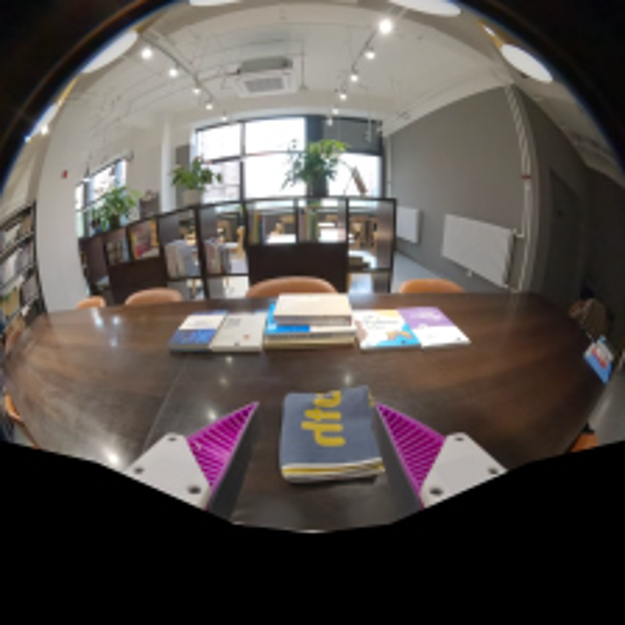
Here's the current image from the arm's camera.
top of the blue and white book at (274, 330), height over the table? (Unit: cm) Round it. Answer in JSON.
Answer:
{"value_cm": 6}
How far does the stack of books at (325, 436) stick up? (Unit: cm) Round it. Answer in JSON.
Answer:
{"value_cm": 5}
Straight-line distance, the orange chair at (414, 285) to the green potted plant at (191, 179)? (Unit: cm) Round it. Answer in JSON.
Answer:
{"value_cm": 190}
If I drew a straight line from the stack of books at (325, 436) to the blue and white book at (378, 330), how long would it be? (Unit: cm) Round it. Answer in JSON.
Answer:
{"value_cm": 45}
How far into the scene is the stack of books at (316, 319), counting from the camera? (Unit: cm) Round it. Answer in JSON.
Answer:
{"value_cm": 71}
